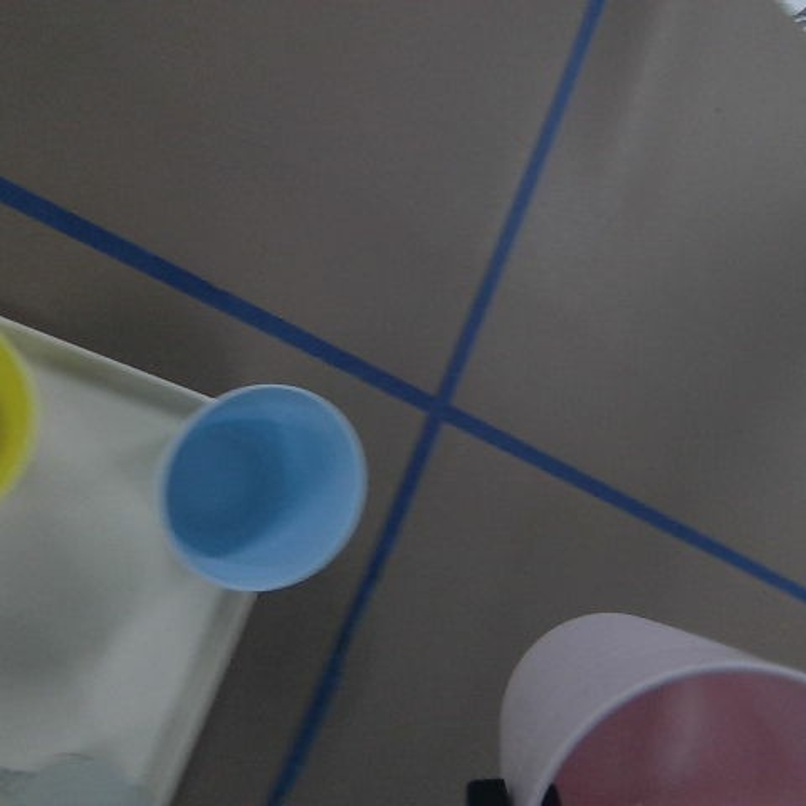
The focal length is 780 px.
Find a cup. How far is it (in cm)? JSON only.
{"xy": [264, 471], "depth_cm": 36.8}
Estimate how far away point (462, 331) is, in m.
0.436
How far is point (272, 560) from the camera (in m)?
0.316
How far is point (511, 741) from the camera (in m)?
0.183
